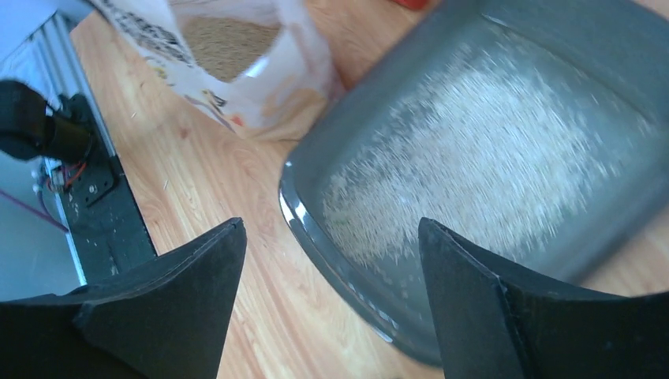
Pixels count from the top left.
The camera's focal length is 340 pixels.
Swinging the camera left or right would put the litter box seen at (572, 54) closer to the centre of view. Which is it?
right

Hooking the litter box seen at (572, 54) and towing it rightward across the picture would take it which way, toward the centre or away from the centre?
away from the centre

